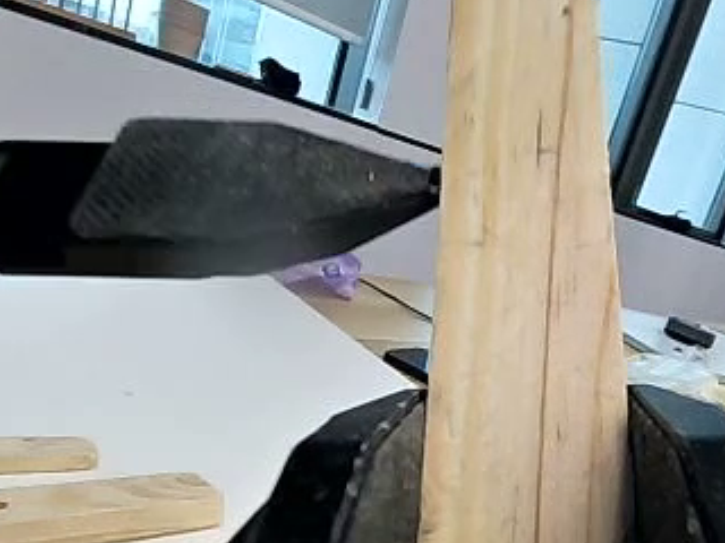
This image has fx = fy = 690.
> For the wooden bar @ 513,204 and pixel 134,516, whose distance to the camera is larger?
pixel 134,516
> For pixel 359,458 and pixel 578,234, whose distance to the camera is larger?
pixel 578,234
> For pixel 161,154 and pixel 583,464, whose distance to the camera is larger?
pixel 161,154
